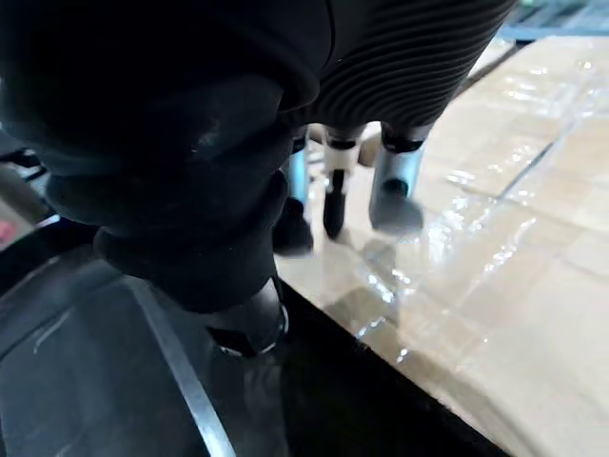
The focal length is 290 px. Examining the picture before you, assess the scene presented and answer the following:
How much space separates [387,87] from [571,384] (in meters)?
0.107

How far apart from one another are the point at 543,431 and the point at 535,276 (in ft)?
0.206

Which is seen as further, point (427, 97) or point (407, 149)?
point (407, 149)

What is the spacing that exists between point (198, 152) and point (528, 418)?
118mm

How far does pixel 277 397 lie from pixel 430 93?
0.391ft

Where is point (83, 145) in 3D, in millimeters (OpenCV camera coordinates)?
(-34, -15, 45)

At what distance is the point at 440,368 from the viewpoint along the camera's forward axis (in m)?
0.108

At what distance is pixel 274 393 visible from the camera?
0.391 feet

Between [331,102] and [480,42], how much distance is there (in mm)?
34

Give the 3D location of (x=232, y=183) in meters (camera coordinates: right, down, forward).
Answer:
(-0.013, -0.011, 0.057)

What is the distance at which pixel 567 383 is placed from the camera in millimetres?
89

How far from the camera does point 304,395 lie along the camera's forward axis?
11.5 centimetres

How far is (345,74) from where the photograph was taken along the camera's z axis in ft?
0.220

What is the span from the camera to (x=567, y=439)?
81 millimetres

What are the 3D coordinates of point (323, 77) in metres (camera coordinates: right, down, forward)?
(0.006, -0.037, 0.066)

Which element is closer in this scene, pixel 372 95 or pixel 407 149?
pixel 372 95

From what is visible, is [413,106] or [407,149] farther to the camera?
[407,149]

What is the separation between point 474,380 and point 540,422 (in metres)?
0.021

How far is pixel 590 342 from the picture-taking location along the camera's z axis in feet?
0.327

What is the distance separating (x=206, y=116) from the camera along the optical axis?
1.88 inches

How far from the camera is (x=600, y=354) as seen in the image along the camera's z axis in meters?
0.096
